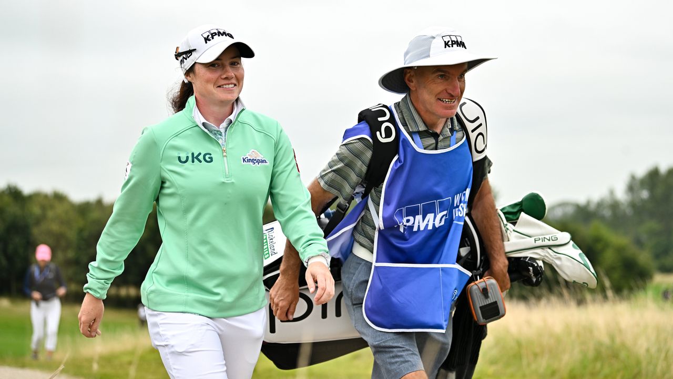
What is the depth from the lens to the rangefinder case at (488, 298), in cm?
903.1
